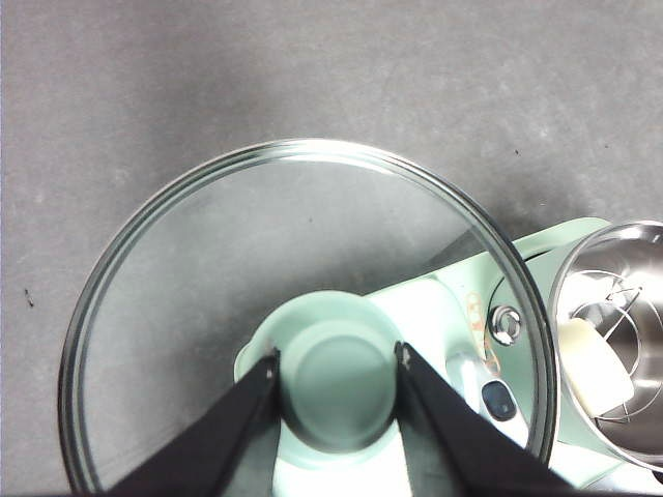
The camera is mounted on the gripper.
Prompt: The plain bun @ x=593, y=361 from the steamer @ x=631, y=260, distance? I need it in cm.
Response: 9.2cm

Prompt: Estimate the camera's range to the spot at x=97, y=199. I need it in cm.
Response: 40.0cm

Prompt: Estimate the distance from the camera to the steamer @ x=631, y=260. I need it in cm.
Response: 34.9cm

